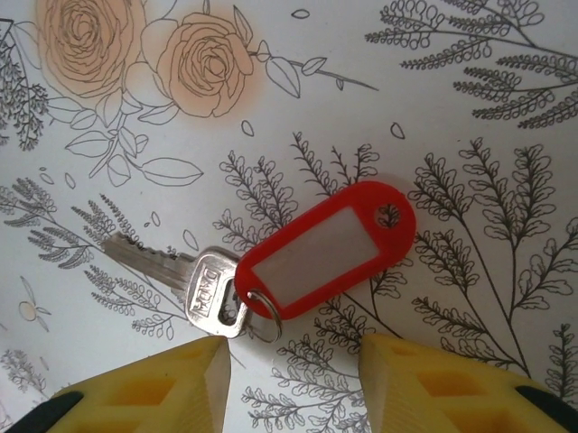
- Between the spot at pixel x=101, y=133 and the spot at pixel x=57, y=309, which is at greater depth? Use a full sentence.
- Of the two, the spot at pixel x=101, y=133 and the spot at pixel x=57, y=309, the farther is the spot at pixel x=57, y=309.
- Depth of the silver blade at x=145, y=257 from the viewer? Use a full sentence.
- In camera coordinates, the silver blade at x=145, y=257 has a depth of 4.3 inches.
- If I'm looking through this camera, how far away is the spot at pixel x=147, y=29? Use a full sentence.
- Measured from the camera, the spot at pixel x=147, y=29 is 3.8 inches away.
- How far back from the lens is the spot at pixel x=463, y=373? Use a full sentence.
- From the lens, the spot at pixel x=463, y=373 is about 2.7 inches away.
- Measure the silver blade at x=145, y=257 to the spot at pixel x=463, y=373, straight line. Use a full sentence.
- In the real scene, the silver blade at x=145, y=257 and the spot at pixel x=463, y=373 are separated by 3.5 inches, point to point.
- Determine the distance from the spot at pixel x=316, y=211 to the spot at pixel x=534, y=23. Use a full sentence.
- The real-world distance between the spot at pixel x=316, y=211 and the spot at pixel x=534, y=23 is approximately 2.3 inches.
- Let me check the distance from the spot at pixel x=543, y=279 to the spot at pixel x=101, y=133. Use a full sentence.
- Measured in 3D, the distance from the spot at pixel x=543, y=279 to the spot at pixel x=101, y=133 is 4.9 inches.
